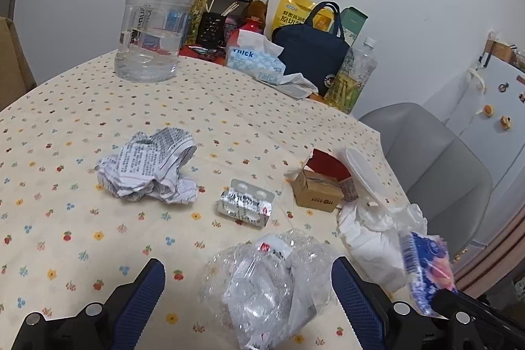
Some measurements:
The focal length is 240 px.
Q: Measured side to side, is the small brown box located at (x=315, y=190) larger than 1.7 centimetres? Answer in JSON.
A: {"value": true}
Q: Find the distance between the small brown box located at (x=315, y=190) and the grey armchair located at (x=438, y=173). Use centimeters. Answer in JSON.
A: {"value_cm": 55.0}
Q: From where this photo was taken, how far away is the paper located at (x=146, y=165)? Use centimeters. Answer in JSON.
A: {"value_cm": 16.5}
